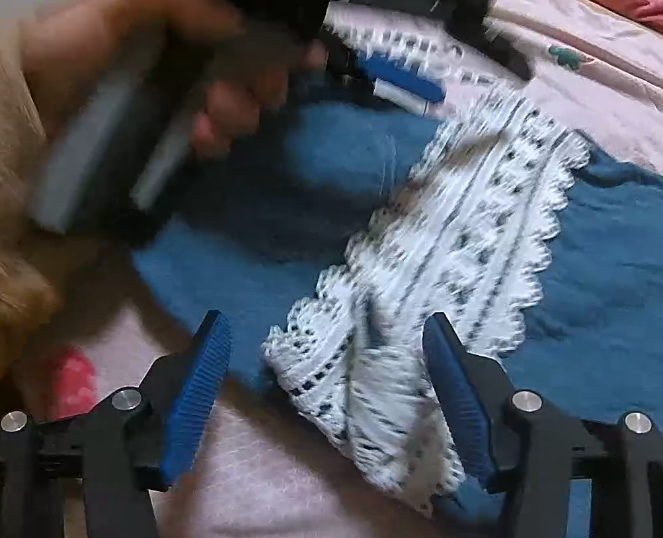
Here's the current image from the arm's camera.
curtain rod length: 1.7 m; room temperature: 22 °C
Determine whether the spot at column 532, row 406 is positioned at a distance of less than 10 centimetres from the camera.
yes
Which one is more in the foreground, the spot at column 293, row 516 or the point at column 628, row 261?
the spot at column 293, row 516
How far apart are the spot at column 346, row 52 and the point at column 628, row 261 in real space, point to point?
18.7 centimetres
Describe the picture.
A gripper with blue-padded jaws is over a white lace strip on blue fabric, which lies on pink cloth, while a hand at the upper left holds a dark device.
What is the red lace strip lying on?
The lace strip is white, not red, and it lies on blue fabric.
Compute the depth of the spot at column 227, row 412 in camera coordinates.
15.1 centimetres
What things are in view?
A white lace strip, blue fabric, pink patterned cloth, a hand holding a dark device, and black gripper jaws with blue pads are in view.
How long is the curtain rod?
The curtain rod is 1.7 m long.
